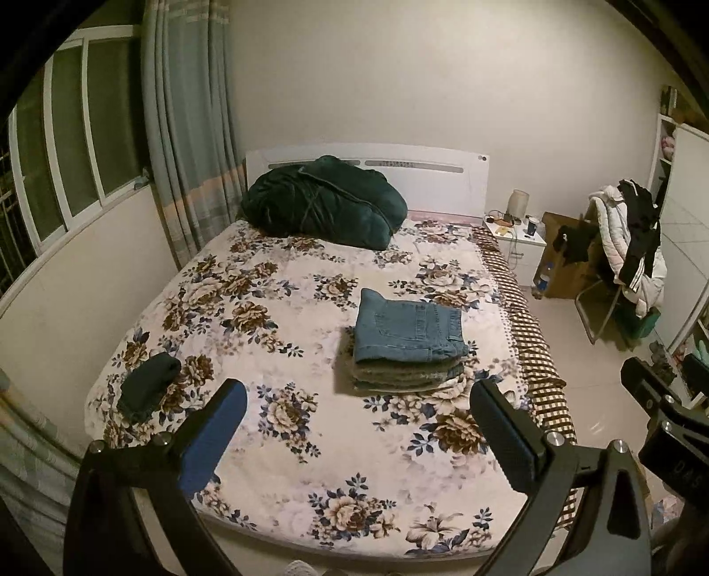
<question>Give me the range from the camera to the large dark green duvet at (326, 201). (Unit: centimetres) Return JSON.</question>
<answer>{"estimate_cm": 130.5}</answer>
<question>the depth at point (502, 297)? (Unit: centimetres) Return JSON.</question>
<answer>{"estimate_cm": 102.2}</answer>
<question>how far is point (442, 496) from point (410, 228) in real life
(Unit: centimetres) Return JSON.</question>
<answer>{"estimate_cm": 134.4}</answer>
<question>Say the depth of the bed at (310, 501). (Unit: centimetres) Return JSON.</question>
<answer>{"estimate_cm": 49.4}</answer>
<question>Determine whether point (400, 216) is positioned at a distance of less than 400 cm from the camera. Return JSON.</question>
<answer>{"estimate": true}</answer>
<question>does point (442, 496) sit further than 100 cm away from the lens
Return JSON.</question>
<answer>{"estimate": false}</answer>
